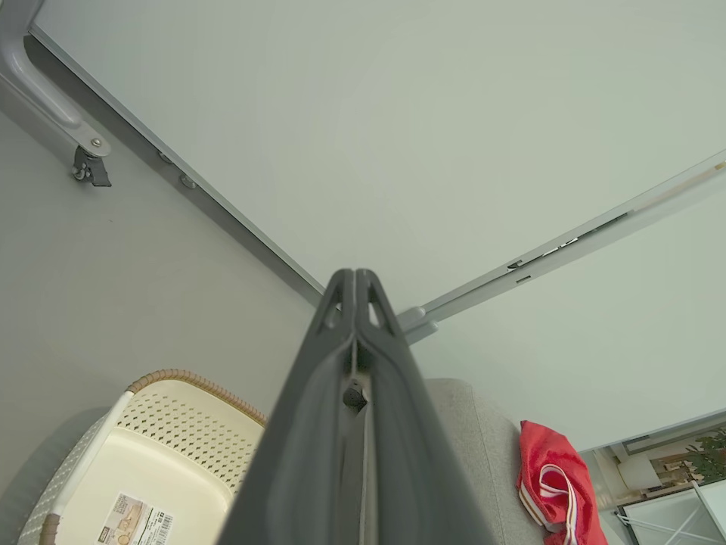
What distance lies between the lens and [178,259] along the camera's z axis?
0.681 m

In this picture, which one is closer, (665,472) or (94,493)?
(94,493)

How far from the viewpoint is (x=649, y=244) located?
82.3cm

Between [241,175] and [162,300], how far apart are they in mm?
282

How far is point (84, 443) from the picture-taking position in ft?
1.097

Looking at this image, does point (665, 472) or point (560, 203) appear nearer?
point (560, 203)

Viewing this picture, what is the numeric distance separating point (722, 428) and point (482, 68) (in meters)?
5.135

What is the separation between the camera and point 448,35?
0.569 metres

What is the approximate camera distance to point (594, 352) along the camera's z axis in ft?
3.458

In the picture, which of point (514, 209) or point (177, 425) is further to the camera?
point (514, 209)

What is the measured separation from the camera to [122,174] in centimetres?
66.3

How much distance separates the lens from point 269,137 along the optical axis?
672 millimetres

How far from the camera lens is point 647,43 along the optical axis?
0.574m

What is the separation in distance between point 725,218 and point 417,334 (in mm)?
710

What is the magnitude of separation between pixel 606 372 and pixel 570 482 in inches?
26.20

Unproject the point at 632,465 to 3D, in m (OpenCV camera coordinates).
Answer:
(3.032, 2.169, 4.259)

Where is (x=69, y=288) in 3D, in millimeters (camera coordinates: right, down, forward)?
(-419, 23, 498)

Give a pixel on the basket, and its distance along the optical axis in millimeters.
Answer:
[161, 455], 491 millimeters
